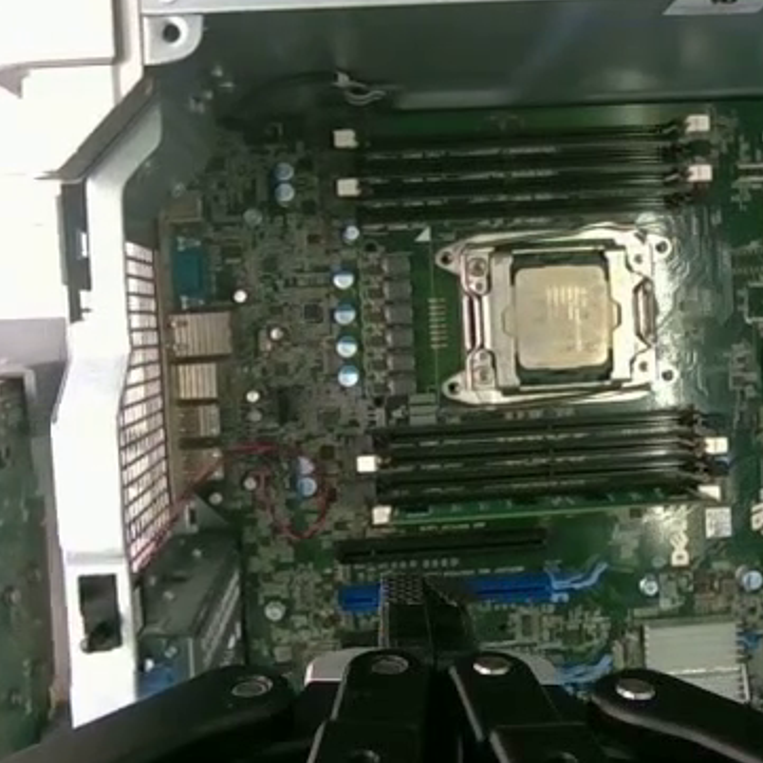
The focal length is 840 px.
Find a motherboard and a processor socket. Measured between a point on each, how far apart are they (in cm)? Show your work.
Motherboard: pixel (476, 345), depth ≈ 35.7 cm
Processor socket: pixel (561, 303), depth ≈ 35.5 cm
Offset in the image plane ≈ 4.0 cm
Depth offset = 35.7 - 35.5 = 0.2 cm
Total distance = √(offset in the image plane² + depth offset²) = √(4.0² + 0.2²) = 4.0 cm
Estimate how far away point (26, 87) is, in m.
0.21
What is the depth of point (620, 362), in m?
0.36
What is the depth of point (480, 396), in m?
0.36
